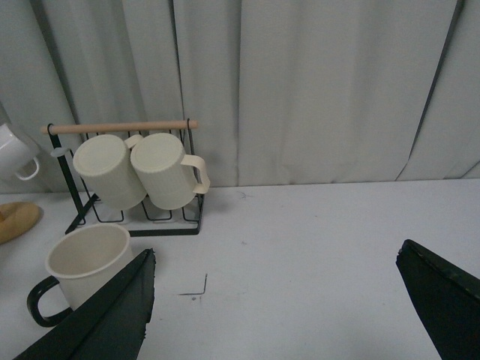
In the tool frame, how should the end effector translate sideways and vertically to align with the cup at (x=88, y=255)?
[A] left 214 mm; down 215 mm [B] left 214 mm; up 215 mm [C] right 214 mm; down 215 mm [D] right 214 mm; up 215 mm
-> A
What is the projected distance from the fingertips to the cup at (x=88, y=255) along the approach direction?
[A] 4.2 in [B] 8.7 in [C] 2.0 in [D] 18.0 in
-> B
